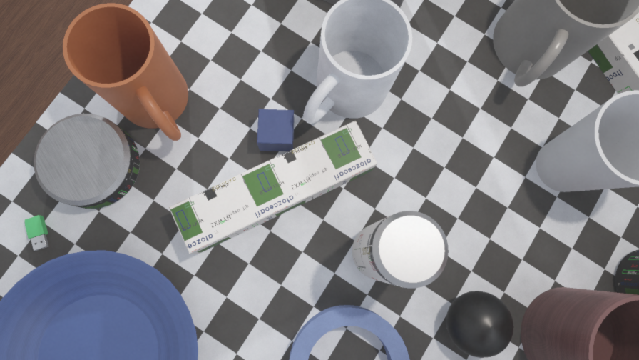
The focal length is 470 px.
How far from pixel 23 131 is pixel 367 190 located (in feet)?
3.913

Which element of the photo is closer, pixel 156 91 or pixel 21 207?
pixel 156 91

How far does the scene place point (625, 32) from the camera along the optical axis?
46.2cm

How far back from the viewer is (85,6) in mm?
1348

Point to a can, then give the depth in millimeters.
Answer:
[401,250], 320 millimeters

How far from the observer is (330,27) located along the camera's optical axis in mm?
403

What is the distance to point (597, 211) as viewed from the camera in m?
0.468

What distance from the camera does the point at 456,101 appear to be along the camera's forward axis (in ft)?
1.577

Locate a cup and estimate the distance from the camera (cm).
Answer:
(584, 153), 37.9 cm

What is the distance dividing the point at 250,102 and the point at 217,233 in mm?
139

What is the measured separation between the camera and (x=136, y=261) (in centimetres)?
41.7

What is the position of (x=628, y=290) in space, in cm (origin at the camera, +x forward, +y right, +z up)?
(43.5, 28.6, -10.2)

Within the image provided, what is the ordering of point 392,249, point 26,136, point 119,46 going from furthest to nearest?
point 26,136 > point 119,46 > point 392,249

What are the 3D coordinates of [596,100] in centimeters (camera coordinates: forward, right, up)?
(48.8, 28.8, 8.3)

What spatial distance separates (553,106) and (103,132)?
44.1 centimetres

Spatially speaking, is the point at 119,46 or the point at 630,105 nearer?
the point at 630,105

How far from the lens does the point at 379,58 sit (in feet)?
1.545

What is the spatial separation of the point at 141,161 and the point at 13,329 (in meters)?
0.183

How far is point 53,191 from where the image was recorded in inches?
16.29

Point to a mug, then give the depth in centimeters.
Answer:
(360, 51), 48.1 centimeters
